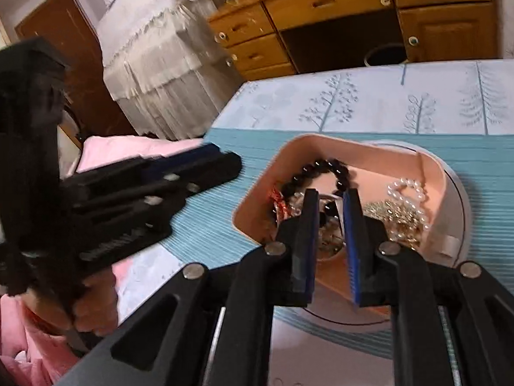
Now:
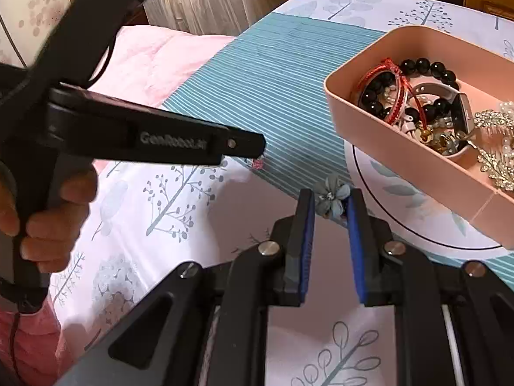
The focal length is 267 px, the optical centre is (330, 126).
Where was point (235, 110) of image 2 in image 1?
[195, 234]
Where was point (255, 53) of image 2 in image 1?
hidden
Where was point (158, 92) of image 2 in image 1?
hidden
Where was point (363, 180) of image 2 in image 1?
hidden
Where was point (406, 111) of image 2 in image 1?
hidden
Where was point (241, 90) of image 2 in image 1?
[197, 215]
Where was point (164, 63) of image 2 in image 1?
hidden
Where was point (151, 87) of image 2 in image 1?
hidden
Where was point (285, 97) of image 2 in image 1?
[226, 218]
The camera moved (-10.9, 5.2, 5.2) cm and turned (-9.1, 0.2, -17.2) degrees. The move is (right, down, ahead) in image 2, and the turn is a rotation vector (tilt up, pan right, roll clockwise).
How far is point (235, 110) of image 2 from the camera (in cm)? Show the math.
In image 1: (195, 234)
Lens distortion: too large to triangulate
Depth ≈ 26.2 cm
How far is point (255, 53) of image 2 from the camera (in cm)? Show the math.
In image 1: hidden, so can't triangulate
Depth ≈ 32.9 cm
